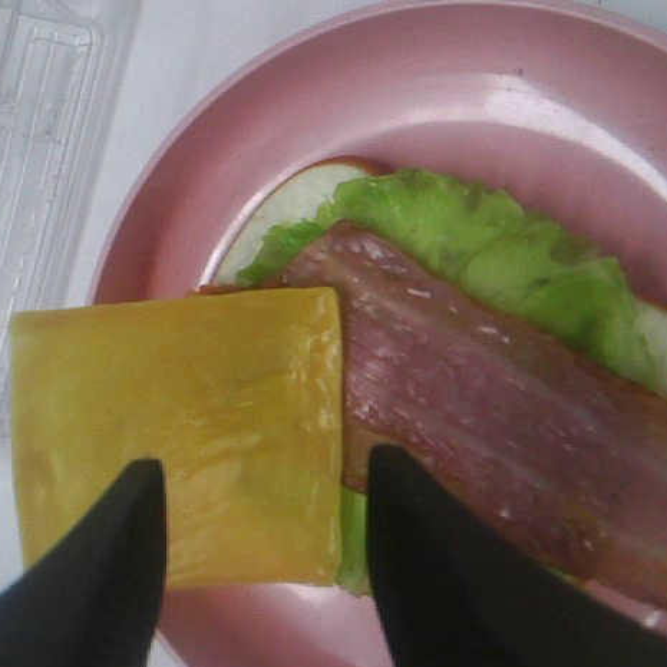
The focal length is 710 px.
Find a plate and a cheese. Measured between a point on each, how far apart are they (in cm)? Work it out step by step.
Plate: pixel (570, 106), depth ≈ 19.1 cm
Cheese: pixel (215, 386), depth ≈ 18.5 cm
Difference across the image ≈ 11.9 cm
Depth difference = 19.1 − 18.5 = 0.6 cm
Total distance = √(difference across the image² + depth difference²) = √(11.9² + 0.6²) = 11.9 cm
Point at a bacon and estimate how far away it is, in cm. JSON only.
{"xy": [588, 469], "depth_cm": 16.3}
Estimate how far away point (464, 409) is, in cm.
17.8
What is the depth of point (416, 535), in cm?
9.0
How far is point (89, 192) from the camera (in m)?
0.27
